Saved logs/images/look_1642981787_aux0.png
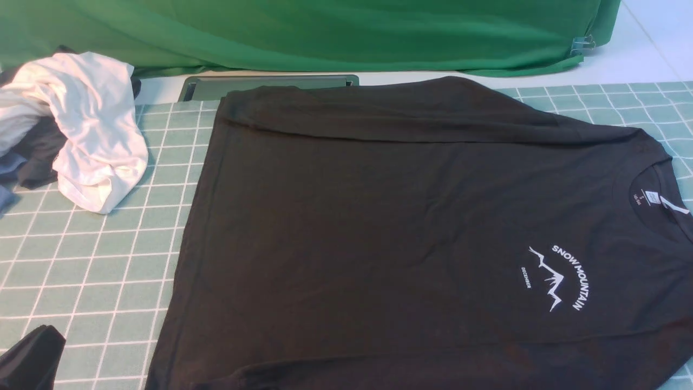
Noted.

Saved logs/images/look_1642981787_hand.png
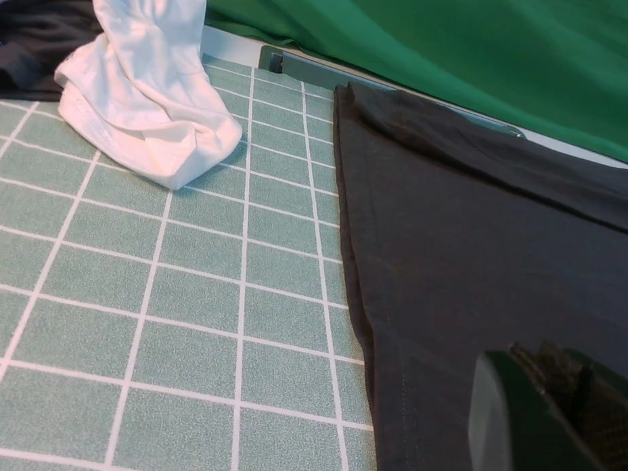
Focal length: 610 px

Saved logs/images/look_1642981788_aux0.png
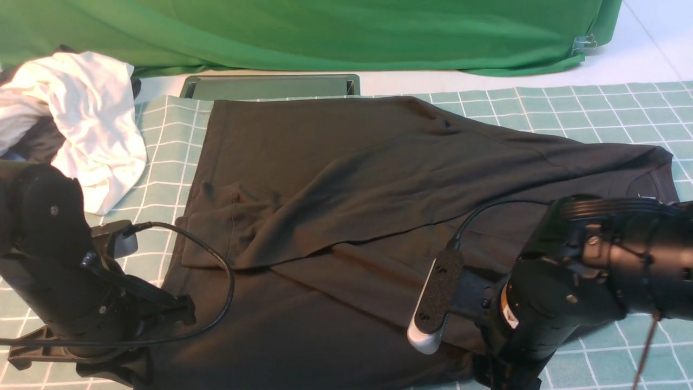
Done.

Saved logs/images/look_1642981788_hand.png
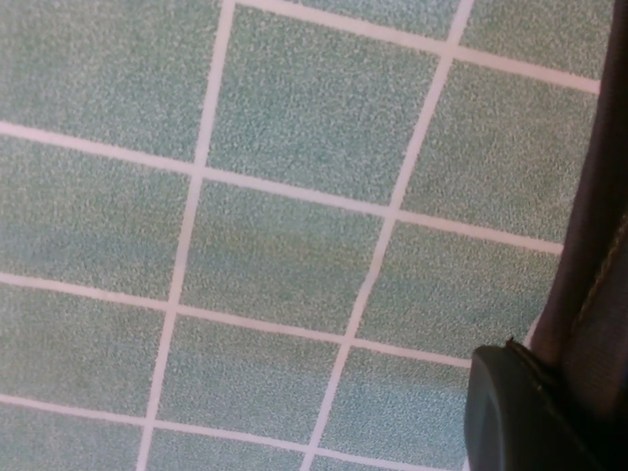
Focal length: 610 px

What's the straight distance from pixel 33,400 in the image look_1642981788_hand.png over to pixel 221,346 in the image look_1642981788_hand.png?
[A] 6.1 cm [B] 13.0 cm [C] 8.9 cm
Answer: A
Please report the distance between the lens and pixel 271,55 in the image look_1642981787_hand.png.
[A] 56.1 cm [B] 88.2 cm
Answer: A
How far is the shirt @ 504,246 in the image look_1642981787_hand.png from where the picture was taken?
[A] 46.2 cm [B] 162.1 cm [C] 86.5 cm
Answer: A
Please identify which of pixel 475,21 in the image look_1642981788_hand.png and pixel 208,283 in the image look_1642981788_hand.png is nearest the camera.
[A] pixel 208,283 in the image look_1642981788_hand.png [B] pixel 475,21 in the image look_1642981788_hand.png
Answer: B
